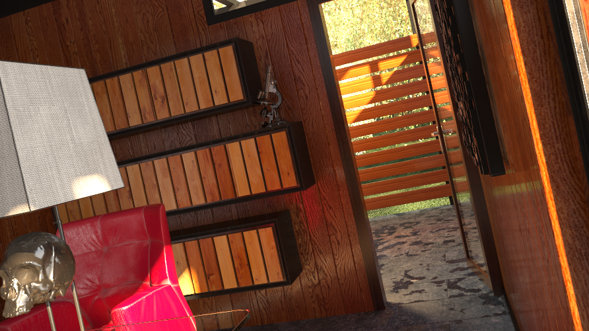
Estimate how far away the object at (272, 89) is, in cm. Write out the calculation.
Opposite edges: (268, 65), (278, 125)
True size ≈ 35.3 cm
Size in the image = √((278 - 268)² + (125 - 65)²) = 61 px
Focal length ≈ 590 px
Depth = focal length × true size / size in the image = 590 × 35.3 / 61 = 341.4 cm
